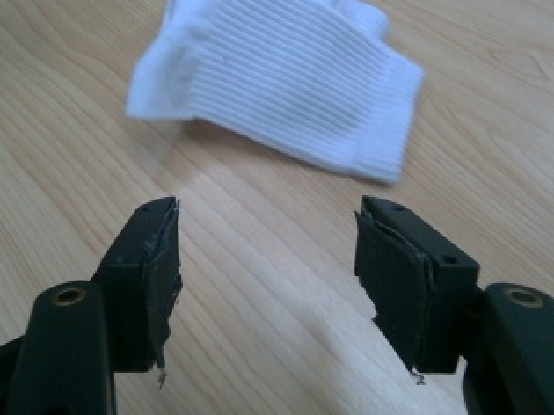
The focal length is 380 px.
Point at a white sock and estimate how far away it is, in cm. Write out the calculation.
Location: (269, 64)
Opposite edges: (161, 34), (412, 103)
Apparent span = sqrt((412 - 161)**2 + (103 - 34)**2) = 260 px
Real span ~ 12.5 cm
Distance from the camera = focal length * real span / apparent span = 380 * 12.5 / 260 = 18.3 cm
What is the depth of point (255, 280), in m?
0.164
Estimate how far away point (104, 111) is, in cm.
21.9
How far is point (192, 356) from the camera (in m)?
0.152
